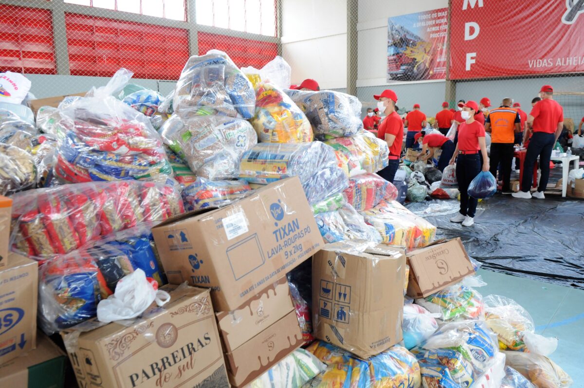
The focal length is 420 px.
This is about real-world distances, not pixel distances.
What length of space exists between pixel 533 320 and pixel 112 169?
2416 millimetres

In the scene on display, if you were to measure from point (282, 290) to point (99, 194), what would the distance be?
70 cm

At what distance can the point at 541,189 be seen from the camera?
19.6 ft

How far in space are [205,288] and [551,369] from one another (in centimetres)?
154

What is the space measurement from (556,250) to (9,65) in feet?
28.1

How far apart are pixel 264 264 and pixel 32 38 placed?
835cm

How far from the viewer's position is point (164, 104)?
88.4 inches

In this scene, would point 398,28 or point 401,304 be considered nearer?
point 401,304

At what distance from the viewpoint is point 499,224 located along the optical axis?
4695 mm

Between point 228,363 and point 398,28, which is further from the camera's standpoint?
point 398,28

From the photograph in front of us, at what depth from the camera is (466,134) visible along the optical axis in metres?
4.34

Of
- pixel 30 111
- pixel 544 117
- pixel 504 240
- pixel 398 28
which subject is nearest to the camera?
pixel 30 111

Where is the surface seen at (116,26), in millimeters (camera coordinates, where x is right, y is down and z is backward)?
(-3602, -3437, -8570)

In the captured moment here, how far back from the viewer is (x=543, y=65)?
812 centimetres

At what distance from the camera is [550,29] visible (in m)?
8.00

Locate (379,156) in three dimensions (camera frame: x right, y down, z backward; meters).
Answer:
(0.53, -0.23, -2.56)

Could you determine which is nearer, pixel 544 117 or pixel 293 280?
pixel 293 280

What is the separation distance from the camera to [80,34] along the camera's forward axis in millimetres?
8234

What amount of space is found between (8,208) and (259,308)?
766 mm

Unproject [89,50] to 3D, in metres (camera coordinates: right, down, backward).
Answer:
(-4.02, -2.85, -8.33)

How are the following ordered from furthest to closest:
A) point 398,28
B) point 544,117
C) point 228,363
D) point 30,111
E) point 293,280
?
point 398,28, point 544,117, point 30,111, point 293,280, point 228,363

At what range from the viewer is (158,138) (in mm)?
1736

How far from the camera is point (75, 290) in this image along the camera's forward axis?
45.6 inches
